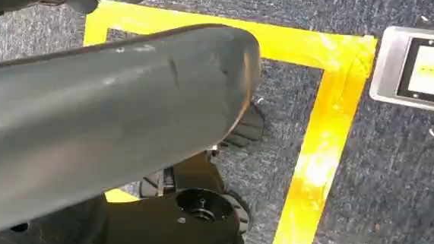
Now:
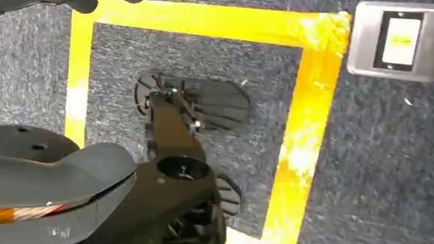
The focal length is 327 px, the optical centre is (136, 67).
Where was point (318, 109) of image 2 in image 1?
[336, 133]
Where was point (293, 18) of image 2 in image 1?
[316, 38]
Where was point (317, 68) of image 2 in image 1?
[337, 91]
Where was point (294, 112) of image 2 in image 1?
[310, 134]
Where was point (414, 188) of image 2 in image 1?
[433, 221]
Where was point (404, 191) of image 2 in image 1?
[422, 224]
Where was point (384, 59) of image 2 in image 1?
[410, 87]
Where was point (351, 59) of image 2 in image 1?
[374, 85]
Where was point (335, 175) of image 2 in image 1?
[349, 201]
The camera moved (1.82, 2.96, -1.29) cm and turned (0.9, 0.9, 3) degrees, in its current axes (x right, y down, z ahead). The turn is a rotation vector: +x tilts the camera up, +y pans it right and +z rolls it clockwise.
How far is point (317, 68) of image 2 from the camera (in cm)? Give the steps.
Same point in image 1: (337, 91)
Lens distortion: small
Without the rotation = (337, 91) rotated by (-0.9, -0.9, -3) degrees = (331, 86)
Disparity in y = 86 - 68 = 18 px
Pixels from centre = 86 - 67 = 19 px
Depth = (focal length · move down - pixels from centre · move ahead) / disparity = (327 · 2.96 - 19 · (-1.29)) / 18 = (967.92 - (-24.51)) / 18 = 992.43 / 18 = 55.1 cm
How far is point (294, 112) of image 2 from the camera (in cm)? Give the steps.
Same point in image 1: (310, 134)
Lens distortion: small
Without the rotation = (310, 134) rotated by (-0.9, -0.9, -3) degrees = (307, 130)
Disparity in y = 130 - 112 = 18 px
Pixels from centre = 130 - 67 = 63 px
Depth = (focal length · move down - pixels from centre · move ahead) / disparity = (327 · 2.96 - 63 · (-1.29)) / 18 = (967.92 - (-81.27)) / 18 = 1049.19 / 18 = 58.3 cm
